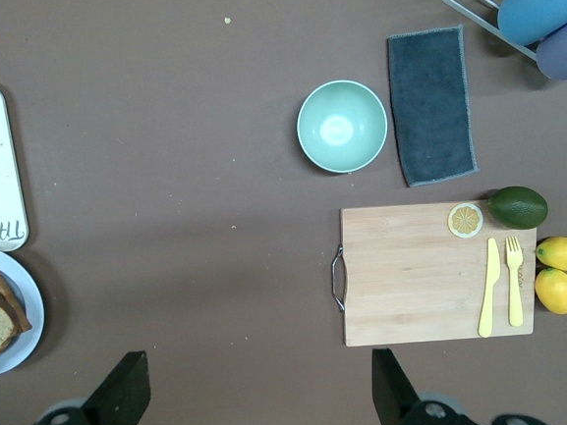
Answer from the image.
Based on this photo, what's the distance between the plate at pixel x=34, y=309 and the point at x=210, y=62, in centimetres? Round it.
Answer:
48 cm
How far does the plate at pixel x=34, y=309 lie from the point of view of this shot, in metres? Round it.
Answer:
0.60 m
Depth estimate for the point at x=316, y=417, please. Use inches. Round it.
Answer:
26 in
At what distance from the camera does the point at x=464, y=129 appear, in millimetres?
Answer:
614 mm
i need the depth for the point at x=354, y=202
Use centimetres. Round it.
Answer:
63 cm
